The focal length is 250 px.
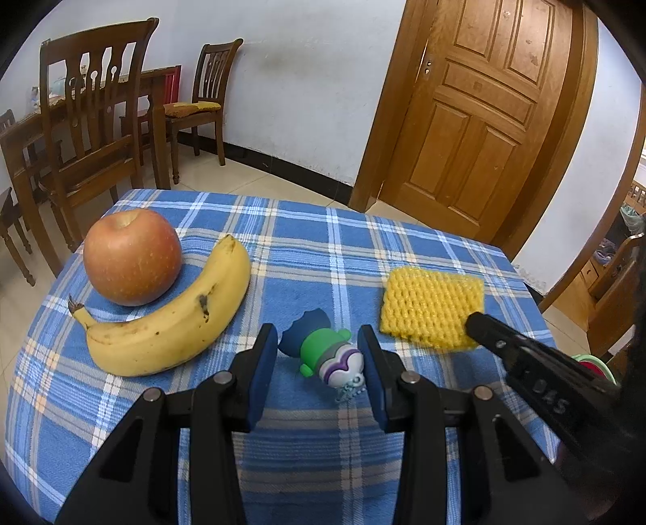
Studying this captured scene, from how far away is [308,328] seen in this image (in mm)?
119

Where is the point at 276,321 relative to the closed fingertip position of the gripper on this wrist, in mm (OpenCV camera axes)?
(-30, 3, 36)

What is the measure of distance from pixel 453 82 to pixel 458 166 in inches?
19.58

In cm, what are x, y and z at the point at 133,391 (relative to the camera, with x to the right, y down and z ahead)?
(-11.2, 7.5, 10.4)

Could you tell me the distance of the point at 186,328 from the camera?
0.116 metres

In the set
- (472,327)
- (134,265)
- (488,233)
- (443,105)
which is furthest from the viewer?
(488,233)

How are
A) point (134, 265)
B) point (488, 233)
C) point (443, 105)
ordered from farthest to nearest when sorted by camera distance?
point (488, 233) → point (443, 105) → point (134, 265)

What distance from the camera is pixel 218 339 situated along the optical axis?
147mm

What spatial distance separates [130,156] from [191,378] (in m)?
0.945

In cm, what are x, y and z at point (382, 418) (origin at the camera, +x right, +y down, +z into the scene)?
(2.0, 4.9, 6.7)

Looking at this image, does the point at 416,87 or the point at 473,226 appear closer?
the point at 416,87

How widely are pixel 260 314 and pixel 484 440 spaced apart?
0.152 metres

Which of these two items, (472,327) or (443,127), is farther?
(443,127)

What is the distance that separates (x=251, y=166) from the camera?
1.610 m

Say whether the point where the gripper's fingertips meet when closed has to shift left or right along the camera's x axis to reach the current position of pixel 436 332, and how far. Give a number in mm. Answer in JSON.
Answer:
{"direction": "right", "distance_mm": 83}

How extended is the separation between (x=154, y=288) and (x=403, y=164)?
149.6 centimetres

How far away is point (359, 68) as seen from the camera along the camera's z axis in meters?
0.926

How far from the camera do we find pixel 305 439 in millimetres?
113

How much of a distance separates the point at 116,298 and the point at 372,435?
18.0cm

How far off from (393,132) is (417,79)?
0.378 metres

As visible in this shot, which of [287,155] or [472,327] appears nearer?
[472,327]

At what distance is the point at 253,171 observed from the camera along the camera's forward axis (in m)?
1.567

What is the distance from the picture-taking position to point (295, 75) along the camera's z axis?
1088 millimetres

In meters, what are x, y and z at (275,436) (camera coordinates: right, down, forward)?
(-0.025, 0.093, 0.112)

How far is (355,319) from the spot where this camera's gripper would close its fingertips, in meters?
0.058

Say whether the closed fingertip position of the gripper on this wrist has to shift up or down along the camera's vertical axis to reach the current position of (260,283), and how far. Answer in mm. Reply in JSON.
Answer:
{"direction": "up", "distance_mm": 22}

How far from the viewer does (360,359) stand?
0.328ft
